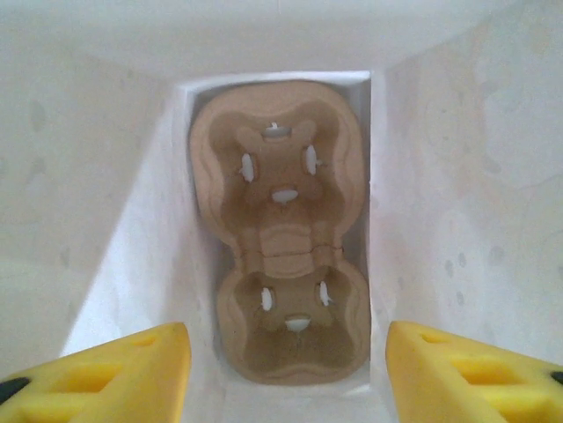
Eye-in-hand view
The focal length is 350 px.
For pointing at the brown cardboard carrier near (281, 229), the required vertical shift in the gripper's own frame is down.
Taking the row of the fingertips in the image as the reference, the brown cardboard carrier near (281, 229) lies above it.
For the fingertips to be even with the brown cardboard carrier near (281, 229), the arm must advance 0.132m.
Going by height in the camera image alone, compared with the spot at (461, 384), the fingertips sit higher.
